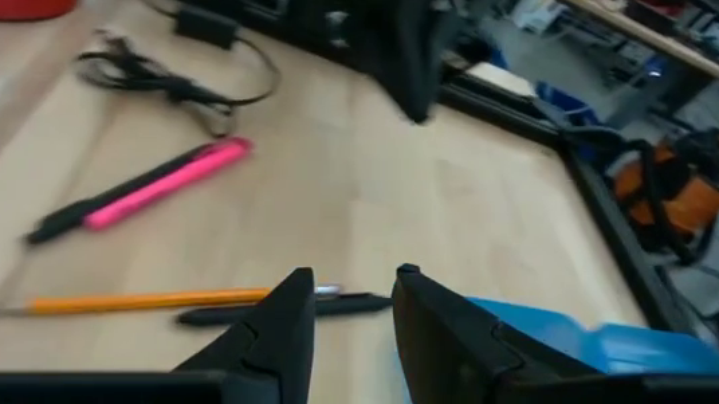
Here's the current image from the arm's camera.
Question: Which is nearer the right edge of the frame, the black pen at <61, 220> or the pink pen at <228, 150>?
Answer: the pink pen

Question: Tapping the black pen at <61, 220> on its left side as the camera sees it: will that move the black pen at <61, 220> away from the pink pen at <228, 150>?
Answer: no

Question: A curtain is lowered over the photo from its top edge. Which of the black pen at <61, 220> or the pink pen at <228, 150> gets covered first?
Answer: the pink pen

